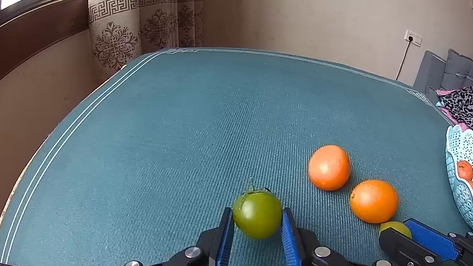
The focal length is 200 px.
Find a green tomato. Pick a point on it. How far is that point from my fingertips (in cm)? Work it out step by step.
Where the fingertips would meet: at (255, 216), depth ~ 13.1 cm
Green tomato: at (257, 211), depth ~ 11.2 cm
Forward = object depth - fingertip depth = 11.2 - 13.1 = -1.9 cm
Right of the fingertips ~ 0.1 cm
Down from the fingertips ~ -0.8 cm
Total distance = sqrt(forward**2 + right**2 + down**2) = sqrt((-1.9)**2 + 0.1**2 + (-0.8)**2) = 2.1 cm
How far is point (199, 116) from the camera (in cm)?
22.6
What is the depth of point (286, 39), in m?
1.177
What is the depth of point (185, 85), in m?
0.276
